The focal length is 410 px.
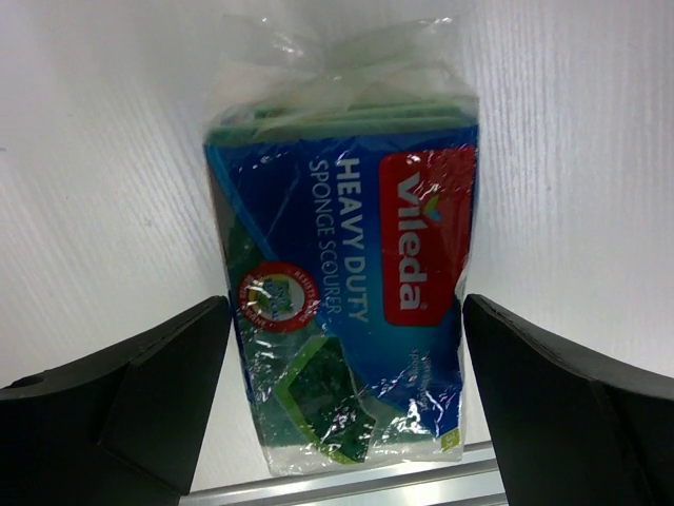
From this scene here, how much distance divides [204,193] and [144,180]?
26 millimetres

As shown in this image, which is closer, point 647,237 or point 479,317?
point 479,317

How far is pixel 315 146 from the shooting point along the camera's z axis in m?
0.11

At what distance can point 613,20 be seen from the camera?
0.15m

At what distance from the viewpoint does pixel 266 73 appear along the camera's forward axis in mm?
157

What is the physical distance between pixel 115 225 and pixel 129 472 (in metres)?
0.13

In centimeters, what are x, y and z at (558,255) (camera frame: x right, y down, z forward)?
(9.8, 0.1, 18.5)

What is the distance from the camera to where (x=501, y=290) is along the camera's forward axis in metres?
0.19

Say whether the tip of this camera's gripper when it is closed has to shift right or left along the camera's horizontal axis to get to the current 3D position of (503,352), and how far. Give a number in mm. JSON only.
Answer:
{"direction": "right", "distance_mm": 43}

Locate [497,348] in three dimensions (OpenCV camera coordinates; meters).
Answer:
(0.044, 0.027, 0.116)

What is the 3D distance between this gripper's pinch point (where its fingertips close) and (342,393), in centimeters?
3.0

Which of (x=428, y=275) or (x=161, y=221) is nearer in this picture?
(x=428, y=275)

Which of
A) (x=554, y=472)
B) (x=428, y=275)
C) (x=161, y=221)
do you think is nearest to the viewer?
(x=554, y=472)

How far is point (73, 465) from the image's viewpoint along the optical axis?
0.07 meters

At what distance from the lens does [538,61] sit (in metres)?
0.15

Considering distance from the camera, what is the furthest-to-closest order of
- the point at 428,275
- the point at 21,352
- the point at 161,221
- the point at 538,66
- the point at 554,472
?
the point at 21,352
the point at 161,221
the point at 538,66
the point at 428,275
the point at 554,472

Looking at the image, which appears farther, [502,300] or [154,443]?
[502,300]

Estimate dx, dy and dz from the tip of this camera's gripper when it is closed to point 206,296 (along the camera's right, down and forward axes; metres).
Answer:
(-0.065, 0.001, 0.046)

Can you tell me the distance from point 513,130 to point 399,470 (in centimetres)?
19.5

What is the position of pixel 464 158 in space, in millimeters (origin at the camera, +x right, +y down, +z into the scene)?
(32, -25, 108)

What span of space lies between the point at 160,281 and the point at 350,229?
118 mm

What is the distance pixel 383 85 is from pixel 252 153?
0.07 meters

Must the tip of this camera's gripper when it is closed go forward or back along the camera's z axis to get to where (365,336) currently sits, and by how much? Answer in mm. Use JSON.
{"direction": "back", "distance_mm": 21}

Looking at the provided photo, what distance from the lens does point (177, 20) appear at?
0.491 feet

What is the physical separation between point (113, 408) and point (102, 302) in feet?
0.46

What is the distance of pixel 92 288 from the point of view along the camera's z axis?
0.638ft

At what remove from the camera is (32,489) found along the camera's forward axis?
6.2 cm
